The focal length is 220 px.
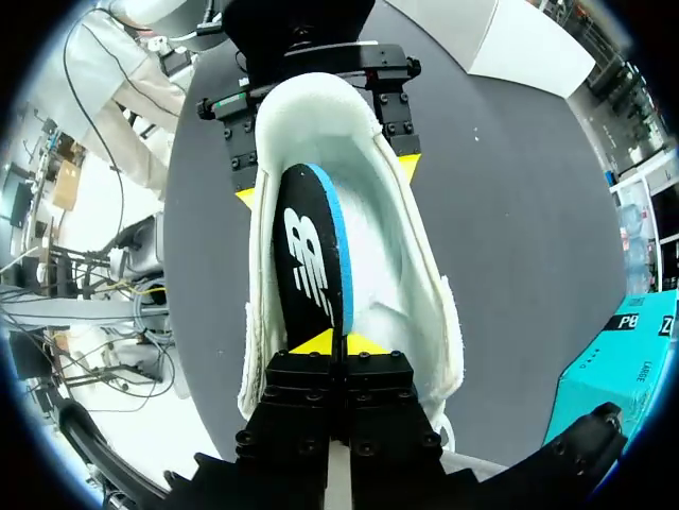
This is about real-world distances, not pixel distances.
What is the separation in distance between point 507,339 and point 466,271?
0.270ft

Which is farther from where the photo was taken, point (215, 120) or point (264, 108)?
point (215, 120)

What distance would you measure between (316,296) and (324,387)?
0.156ft

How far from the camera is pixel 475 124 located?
18.5 cm

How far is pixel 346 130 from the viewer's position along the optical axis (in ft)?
0.290

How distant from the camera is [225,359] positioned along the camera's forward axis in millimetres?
165

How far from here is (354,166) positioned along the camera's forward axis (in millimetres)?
113

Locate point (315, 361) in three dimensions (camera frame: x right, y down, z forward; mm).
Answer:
(-10, 44, 80)

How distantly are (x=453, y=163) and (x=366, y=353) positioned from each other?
0.181 meters

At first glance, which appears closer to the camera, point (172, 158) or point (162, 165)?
point (172, 158)

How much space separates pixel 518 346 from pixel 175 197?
0.386 metres

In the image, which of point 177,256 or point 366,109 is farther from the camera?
point 177,256

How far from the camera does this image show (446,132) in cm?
18.5

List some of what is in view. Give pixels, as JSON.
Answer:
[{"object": "shoe", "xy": [410, 265]}]

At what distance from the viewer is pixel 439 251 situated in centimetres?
16.9

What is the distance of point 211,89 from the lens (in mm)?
219

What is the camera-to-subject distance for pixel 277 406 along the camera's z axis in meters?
0.062

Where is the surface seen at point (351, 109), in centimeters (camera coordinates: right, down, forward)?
(0.4, -5.6, 7.7)
